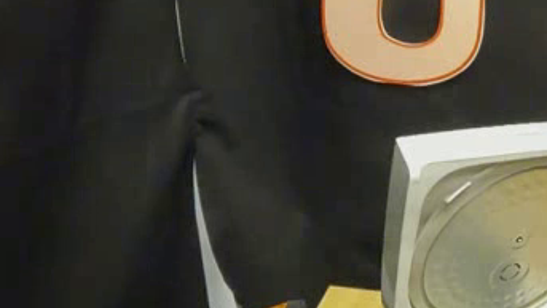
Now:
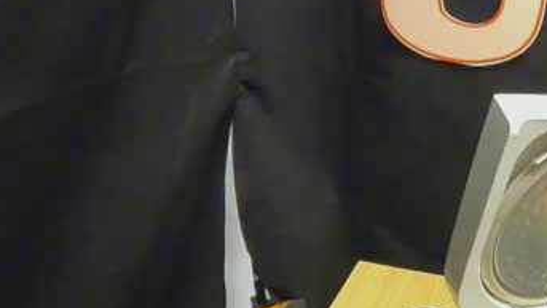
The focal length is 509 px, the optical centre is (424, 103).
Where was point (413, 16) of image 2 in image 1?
[356, 42]
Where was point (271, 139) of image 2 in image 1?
[235, 173]
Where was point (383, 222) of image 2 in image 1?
[352, 244]
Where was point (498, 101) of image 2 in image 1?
[401, 145]
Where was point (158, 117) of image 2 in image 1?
[119, 162]
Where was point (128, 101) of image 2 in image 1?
[87, 151]
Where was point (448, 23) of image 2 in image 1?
[391, 45]
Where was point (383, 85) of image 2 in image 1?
[336, 111]
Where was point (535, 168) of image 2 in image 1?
[446, 207]
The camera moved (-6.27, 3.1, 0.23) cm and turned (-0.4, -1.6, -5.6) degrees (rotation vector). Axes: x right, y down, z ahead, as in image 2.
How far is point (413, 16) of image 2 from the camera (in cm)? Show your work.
In image 1: (356, 42)
Lens distortion: too large to triangulate
Depth ≈ 85.6 cm
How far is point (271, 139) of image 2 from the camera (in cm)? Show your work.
In image 1: (235, 173)
Lens distortion: too large to triangulate
Depth ≈ 96.3 cm
